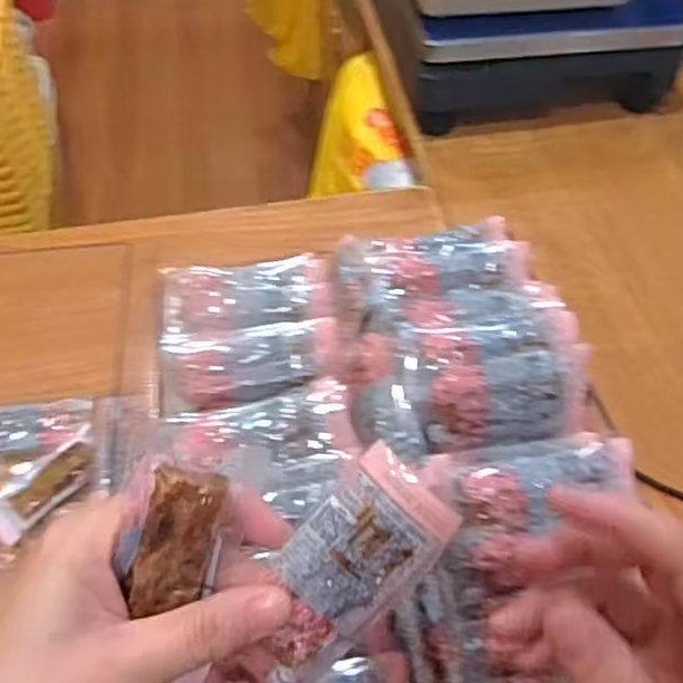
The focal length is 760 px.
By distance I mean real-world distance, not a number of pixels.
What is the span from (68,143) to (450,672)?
6.863 feet

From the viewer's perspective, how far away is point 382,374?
354 millimetres

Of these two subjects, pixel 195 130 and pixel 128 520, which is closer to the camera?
pixel 128 520

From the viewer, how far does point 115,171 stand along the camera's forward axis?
79.69 inches

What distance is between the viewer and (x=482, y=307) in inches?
15.49

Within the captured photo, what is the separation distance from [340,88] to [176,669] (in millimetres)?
989

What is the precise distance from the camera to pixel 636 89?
0.786 meters

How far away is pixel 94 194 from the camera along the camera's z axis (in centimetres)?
197.8

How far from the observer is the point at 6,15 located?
4.395 ft

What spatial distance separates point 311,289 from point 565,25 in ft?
1.704

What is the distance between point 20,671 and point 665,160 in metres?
0.732

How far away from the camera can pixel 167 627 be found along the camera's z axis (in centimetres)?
23.2

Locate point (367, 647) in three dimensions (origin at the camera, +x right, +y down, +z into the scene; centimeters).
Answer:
(1.1, 13.1, 32.4)

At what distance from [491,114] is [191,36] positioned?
5.894 feet

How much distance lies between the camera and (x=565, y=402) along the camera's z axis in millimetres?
362

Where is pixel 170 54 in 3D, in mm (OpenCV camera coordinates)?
(-522, -876, 2322)

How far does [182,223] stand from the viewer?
0.729 m

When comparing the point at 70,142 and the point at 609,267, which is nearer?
the point at 609,267

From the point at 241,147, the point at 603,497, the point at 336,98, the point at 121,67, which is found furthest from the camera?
the point at 121,67

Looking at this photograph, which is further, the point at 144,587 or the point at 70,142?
the point at 70,142

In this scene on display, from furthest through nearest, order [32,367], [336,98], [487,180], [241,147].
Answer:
[241,147] → [336,98] → [487,180] → [32,367]

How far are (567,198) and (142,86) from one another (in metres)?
1.855

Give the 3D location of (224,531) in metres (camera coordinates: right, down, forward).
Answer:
(-0.039, 0.064, 0.257)
